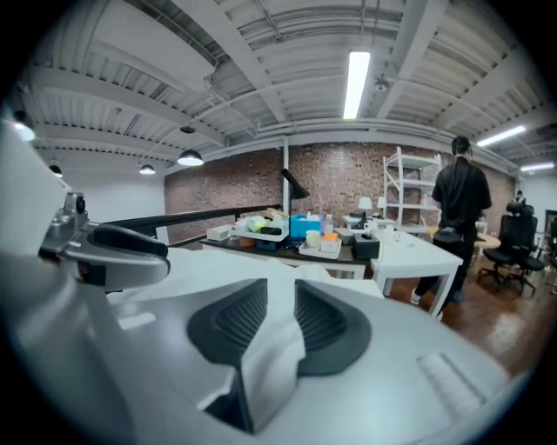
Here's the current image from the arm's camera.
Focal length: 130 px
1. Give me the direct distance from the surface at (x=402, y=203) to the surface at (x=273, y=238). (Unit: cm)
225.5 cm
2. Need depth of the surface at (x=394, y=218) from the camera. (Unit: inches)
87.4 in
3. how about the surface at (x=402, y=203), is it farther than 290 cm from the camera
no
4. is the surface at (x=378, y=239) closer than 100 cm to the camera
yes
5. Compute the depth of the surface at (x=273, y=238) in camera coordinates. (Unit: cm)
75.2 cm
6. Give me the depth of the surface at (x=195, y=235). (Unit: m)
4.202 m
